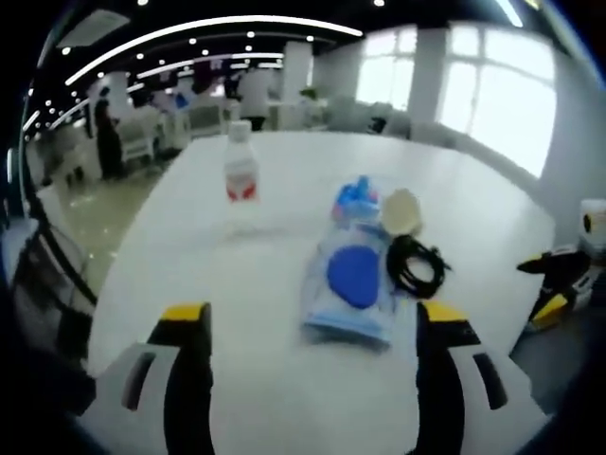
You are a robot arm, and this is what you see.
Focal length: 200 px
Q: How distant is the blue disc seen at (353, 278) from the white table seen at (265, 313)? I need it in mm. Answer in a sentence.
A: In the real scene, the white table seen at (265, 313) and the blue disc seen at (353, 278) are separated by 121 millimetres, point to point.
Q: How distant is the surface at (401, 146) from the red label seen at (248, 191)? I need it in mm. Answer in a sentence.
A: In the real scene, the red label seen at (248, 191) and the surface at (401, 146) are separated by 1037 millimetres, point to point.
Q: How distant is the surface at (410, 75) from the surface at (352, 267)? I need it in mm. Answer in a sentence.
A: In the real scene, the surface at (352, 267) and the surface at (410, 75) are separated by 3629 millimetres, point to point.
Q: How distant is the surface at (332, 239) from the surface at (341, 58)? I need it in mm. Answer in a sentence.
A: In the real scene, the surface at (341, 58) and the surface at (332, 239) are separated by 5410 millimetres, point to point.
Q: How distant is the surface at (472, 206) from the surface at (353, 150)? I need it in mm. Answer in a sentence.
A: In the real scene, the surface at (353, 150) and the surface at (472, 206) are separated by 523 millimetres, point to point.
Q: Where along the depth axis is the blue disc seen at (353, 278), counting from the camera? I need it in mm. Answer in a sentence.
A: In camera coordinates, the blue disc seen at (353, 278) has a depth of 255 millimetres.
